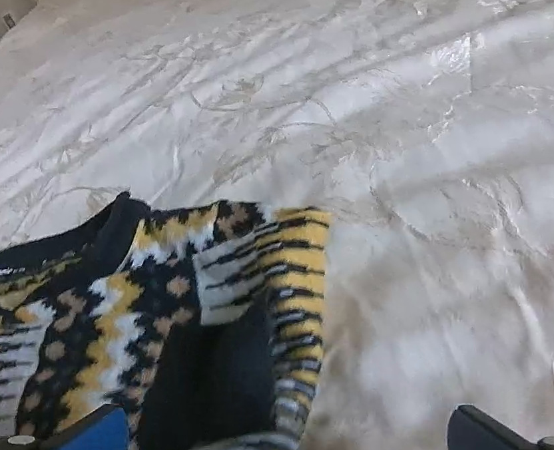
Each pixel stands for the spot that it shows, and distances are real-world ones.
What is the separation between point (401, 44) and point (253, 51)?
0.15 m

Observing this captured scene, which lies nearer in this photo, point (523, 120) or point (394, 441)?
point (394, 441)

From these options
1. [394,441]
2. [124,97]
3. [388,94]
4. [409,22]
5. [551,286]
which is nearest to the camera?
[394,441]

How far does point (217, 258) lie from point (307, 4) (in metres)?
0.41

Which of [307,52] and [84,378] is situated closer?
[84,378]

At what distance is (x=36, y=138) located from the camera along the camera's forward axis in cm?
52.3

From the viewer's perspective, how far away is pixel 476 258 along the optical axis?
213 millimetres

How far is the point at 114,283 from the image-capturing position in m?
0.28

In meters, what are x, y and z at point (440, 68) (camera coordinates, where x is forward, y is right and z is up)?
(0.348, 0.121, 0.121)

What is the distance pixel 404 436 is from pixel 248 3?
604 millimetres

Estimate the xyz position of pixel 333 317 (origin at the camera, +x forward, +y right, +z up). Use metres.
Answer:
(0.218, 0.025, -0.041)

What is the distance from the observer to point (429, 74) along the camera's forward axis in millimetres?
345

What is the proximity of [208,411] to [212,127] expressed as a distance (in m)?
0.24

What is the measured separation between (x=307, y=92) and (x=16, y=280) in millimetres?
261

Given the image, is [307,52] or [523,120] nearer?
[523,120]

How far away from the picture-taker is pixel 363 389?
18.6 cm

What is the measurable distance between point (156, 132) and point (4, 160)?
0.24 m

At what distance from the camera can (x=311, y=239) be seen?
23.9 centimetres

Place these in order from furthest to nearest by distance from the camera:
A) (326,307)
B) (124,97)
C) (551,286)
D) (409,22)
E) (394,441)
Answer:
(124,97)
(409,22)
(326,307)
(551,286)
(394,441)

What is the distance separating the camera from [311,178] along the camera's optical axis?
29.3 centimetres

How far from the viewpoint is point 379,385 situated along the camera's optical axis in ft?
0.60

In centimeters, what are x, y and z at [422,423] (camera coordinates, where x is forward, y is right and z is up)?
(16.6, 5.4, -7.2)

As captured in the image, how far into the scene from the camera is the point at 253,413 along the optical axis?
0.616 feet
